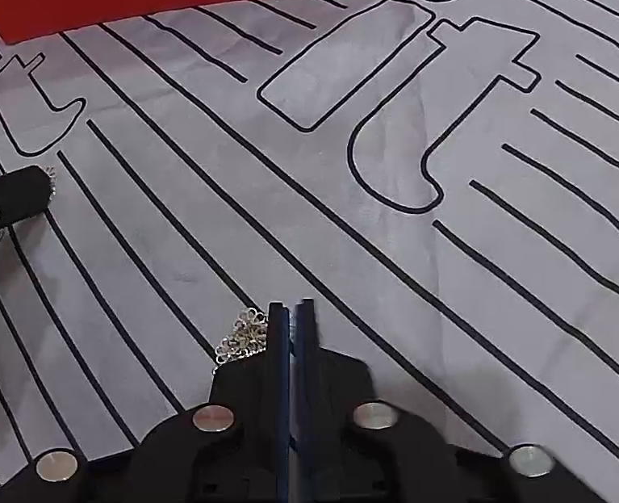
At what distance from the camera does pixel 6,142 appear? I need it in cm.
20.2 cm
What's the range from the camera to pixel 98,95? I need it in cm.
20.0 cm
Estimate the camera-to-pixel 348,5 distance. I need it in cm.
19.3 cm
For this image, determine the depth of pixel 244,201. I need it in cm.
16.4 cm
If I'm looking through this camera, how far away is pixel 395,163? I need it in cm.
15.9 cm
